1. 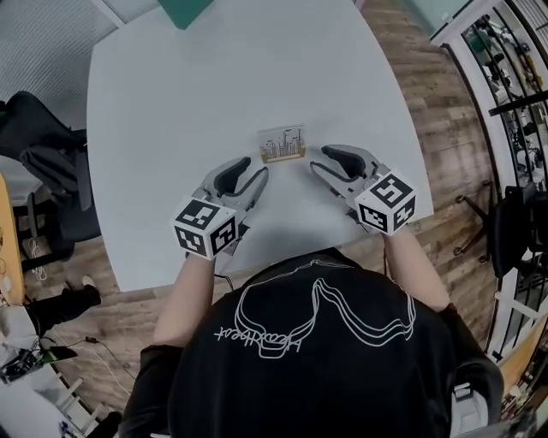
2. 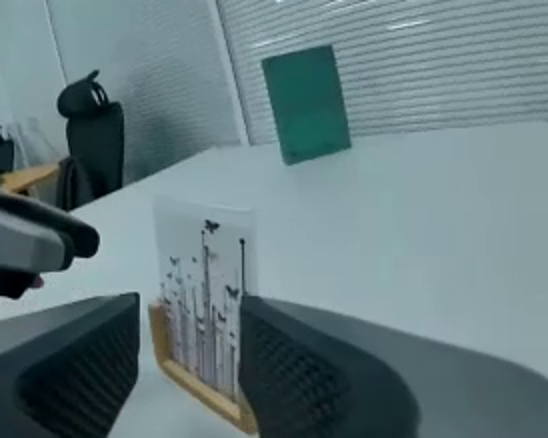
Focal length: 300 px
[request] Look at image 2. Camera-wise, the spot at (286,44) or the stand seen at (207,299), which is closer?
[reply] stand seen at (207,299)
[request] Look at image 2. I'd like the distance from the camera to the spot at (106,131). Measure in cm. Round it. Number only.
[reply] 95
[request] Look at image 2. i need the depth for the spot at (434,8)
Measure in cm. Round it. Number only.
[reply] 61
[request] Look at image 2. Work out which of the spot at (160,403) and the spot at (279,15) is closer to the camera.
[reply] spot at (160,403)
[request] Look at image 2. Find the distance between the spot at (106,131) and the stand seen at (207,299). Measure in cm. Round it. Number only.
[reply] 101
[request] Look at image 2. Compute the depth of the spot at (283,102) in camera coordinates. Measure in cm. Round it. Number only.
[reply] 65
